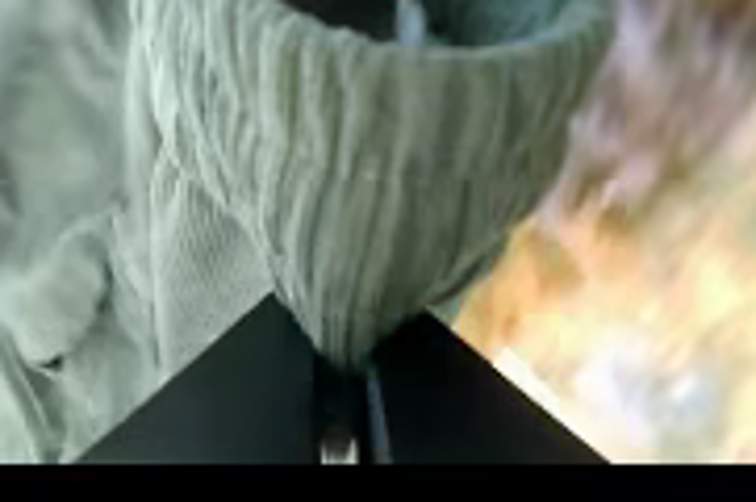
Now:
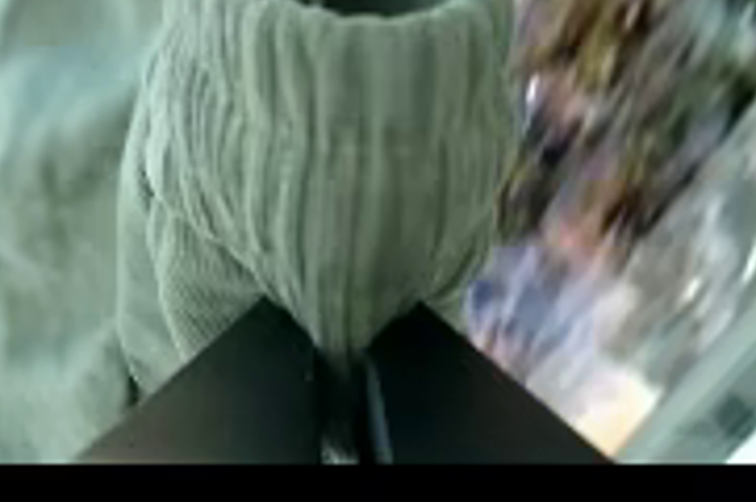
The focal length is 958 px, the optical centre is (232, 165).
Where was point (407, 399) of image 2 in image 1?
on the gripper
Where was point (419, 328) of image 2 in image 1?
on the gripper
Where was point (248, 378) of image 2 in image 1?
on the gripper
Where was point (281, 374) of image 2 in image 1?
on the gripper
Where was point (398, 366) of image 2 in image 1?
on the gripper
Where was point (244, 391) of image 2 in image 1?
on the gripper
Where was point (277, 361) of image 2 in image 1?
on the gripper
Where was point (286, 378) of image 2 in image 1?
on the gripper
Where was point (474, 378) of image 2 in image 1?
on the gripper
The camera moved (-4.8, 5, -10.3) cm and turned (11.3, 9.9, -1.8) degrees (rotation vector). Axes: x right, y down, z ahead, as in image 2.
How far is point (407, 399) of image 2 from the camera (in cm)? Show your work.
Same point in image 1: it moves with the camera, so can't triangulate
Estimated depth ≈ 11.3 cm
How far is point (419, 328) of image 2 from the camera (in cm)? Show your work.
Same point in image 1: it moves with the camera, so can't triangulate
Estimated depth ≈ 13.3 cm
